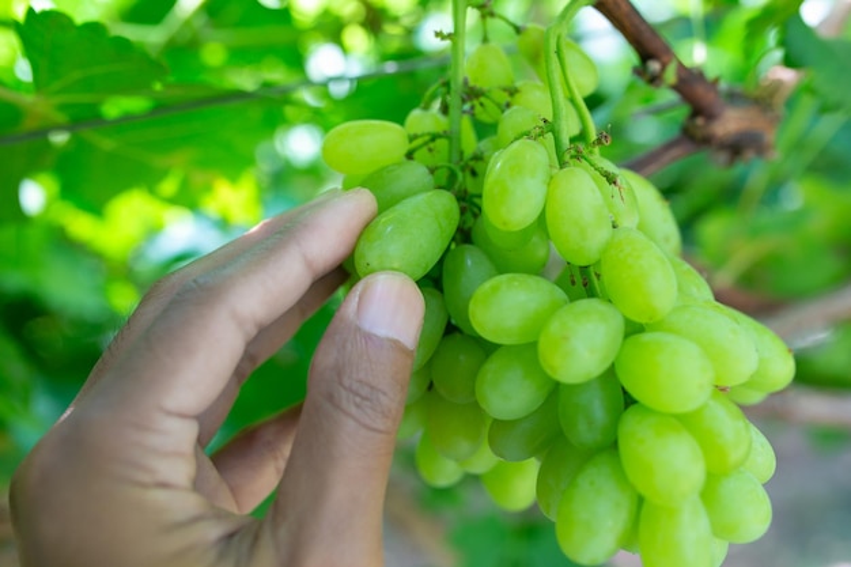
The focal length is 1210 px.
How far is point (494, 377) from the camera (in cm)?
26.9
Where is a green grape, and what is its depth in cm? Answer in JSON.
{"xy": [714, 340], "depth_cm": 25.9}
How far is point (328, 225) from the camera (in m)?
0.284
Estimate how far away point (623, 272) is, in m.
0.260
